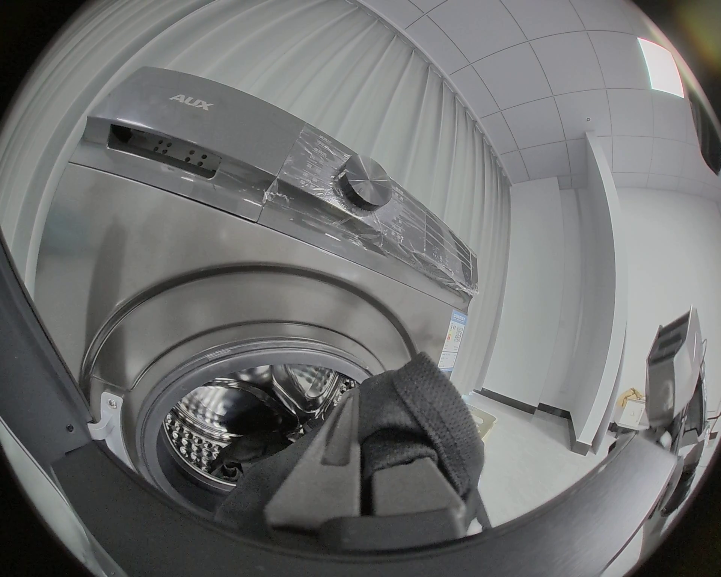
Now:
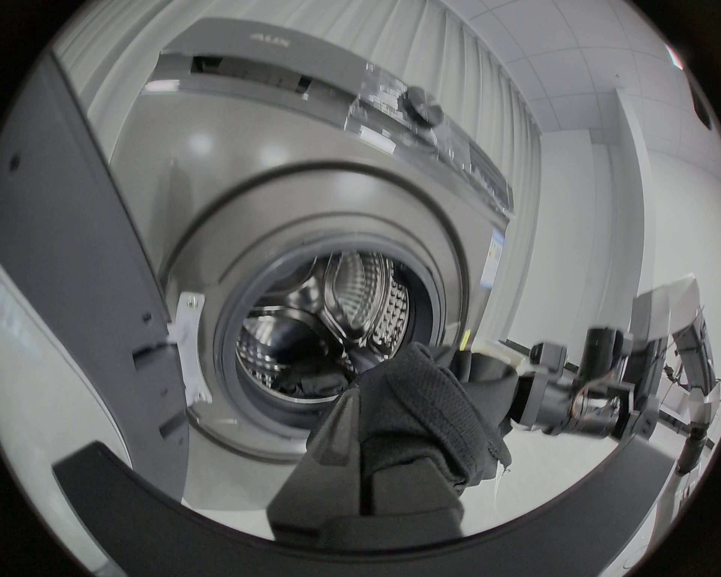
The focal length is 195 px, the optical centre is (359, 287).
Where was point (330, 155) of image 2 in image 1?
[239, 257]
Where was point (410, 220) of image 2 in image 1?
[346, 320]
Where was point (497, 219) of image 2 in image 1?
[457, 299]
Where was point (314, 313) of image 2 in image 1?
[263, 386]
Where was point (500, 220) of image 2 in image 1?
[461, 300]
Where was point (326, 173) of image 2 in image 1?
[238, 277]
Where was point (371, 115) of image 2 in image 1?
[295, 201]
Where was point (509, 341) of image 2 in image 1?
[484, 389]
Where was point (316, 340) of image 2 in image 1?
[267, 410]
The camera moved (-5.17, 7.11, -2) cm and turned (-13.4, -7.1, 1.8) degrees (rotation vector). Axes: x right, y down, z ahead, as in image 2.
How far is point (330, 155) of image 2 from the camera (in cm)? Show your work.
Match in image 1: (239, 257)
Lens distortion: too large to triangulate
Depth by eye ~ 16.3 cm
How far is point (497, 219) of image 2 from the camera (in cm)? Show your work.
Match in image 1: (457, 299)
Lens distortion: too large to triangulate
Depth by eye ~ 31.1 cm
